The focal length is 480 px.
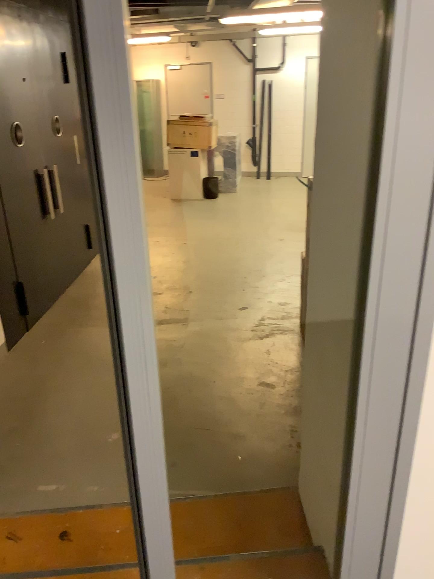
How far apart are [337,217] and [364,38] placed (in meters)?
0.48

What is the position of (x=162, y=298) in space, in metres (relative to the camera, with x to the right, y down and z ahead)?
(-0.22, 0.06, 1.97)

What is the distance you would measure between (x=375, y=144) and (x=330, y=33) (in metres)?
0.58

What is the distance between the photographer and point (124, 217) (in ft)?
2.59

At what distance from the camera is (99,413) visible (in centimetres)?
297

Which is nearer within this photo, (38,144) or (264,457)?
(264,457)

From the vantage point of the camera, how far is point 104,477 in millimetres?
2457

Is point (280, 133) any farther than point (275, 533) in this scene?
Yes

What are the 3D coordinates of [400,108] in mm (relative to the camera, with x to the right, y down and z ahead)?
(288, -273, 753)

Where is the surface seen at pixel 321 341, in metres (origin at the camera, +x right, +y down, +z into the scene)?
(0.33, 0.19, 1.53)

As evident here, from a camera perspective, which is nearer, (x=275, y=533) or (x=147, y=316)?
(x=147, y=316)

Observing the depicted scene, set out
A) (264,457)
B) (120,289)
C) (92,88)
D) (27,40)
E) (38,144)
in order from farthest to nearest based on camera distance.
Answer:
1. (38,144)
2. (27,40)
3. (264,457)
4. (120,289)
5. (92,88)

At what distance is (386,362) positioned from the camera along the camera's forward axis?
3.03 feet

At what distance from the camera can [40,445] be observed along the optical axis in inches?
106

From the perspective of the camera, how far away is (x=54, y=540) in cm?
193

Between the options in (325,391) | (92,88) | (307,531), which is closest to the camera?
(92,88)

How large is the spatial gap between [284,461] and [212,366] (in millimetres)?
1034

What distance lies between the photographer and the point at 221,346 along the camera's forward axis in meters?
3.71

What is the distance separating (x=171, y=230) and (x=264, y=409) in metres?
1.56

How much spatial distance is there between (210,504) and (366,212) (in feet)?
5.51

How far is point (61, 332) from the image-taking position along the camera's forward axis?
398cm

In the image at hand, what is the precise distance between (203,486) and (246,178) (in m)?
1.76

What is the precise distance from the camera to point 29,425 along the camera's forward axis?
2877mm
